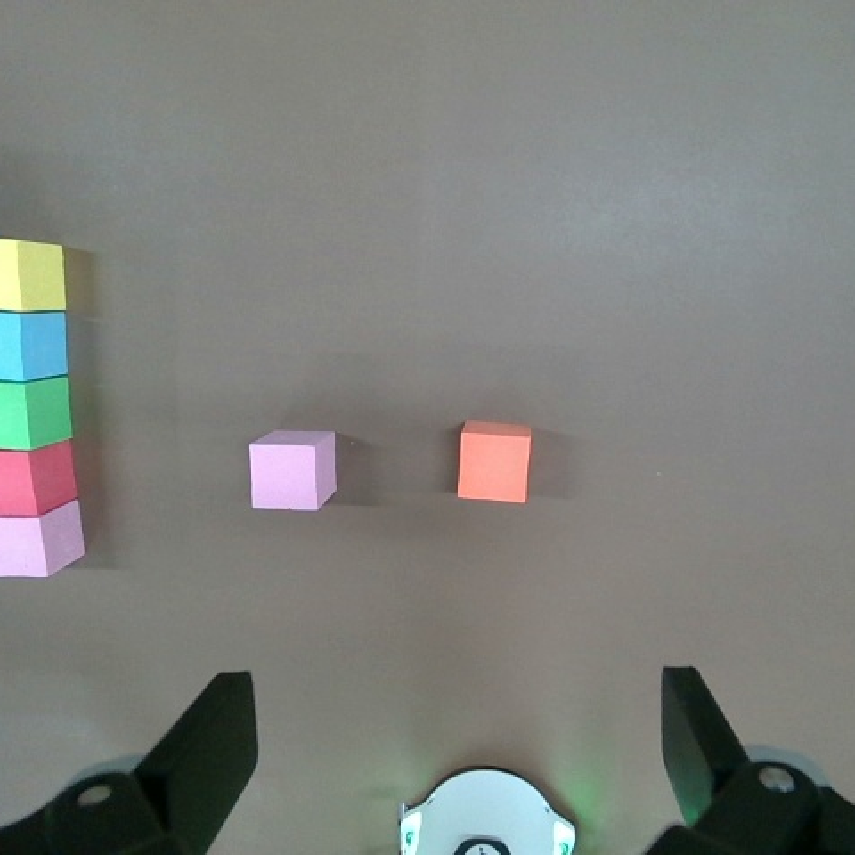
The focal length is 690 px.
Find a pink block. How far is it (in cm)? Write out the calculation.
Position in the image: (31, 547)
Edge pixels: (28, 519), (37, 576)
Size in pixels = sqrt((37 - 28)**2 + (576 - 519)**2) = 58 px
Real size ~ 5.5 cm
Depth = focal length * real size / size in pixels = 690 * 5.5 / 58 = 65.4 cm
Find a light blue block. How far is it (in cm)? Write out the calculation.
Position in the image: (4, 346)
Edge pixels: (10, 380), (12, 312)
Size in pixels = sqrt((12 - 10)**2 + (380 - 312)**2) = 68 px
Real size ~ 6.0 cm
Depth = focal length * real size / size in pixels = 690 * 6.0 / 68 = 60.9 cm
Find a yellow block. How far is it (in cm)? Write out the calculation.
Position in the image: (4, 275)
Edge pixels: (4, 308), (9, 241)
Size in pixels = sqrt((9 - 4)**2 + (308 - 241)**2) = 67 px
Real size ~ 5.8 cm
Depth = focal length * real size / size in pixels = 690 * 5.8 / 67 = 59.7 cm
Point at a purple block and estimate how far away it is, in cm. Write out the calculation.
Position in the image: (293, 462)
Edge pixels: (252, 471), (335, 471)
Size in pixels = 335 - 252 = 83 px
Real size ~ 7.5 cm
Depth = focal length * real size / size in pixels = 690 * 7.5 / 83 = 62.3 cm
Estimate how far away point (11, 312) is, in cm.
60.0
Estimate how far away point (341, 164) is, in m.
0.620
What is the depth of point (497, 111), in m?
0.605
